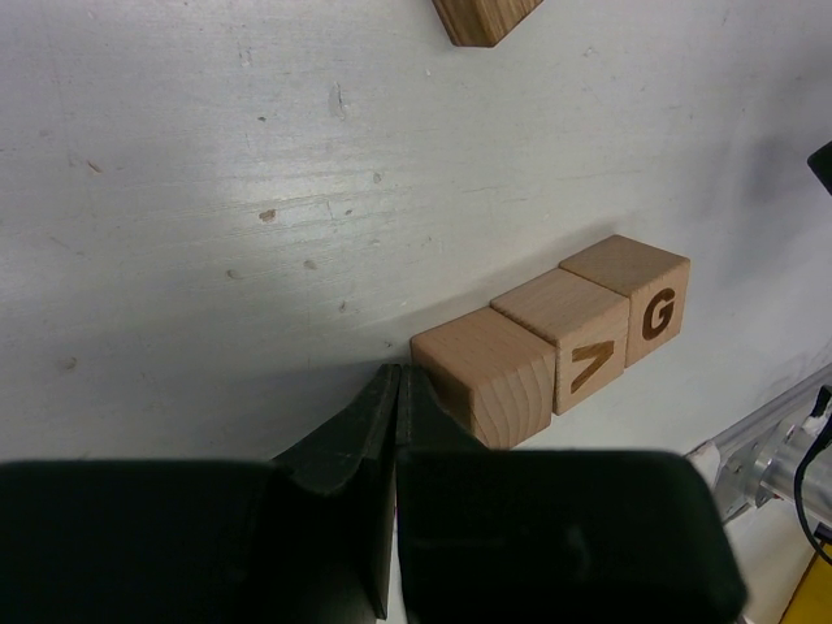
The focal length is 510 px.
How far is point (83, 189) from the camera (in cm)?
9.3
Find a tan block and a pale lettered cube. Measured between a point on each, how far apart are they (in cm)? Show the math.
Tan block: at (489, 367), depth ≈ 13.4 cm
Pale lettered cube: at (576, 315), depth ≈ 14.6 cm
Offset in the image plane ≈ 3.0 cm
Depth offset = 14.6 - 13.4 = 1.2 cm
Distance = √(offset in the image plane² + depth offset²) = √(3.0² + 1.2²) = 3.2 cm
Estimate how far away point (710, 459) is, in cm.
31.3
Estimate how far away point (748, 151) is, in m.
0.208
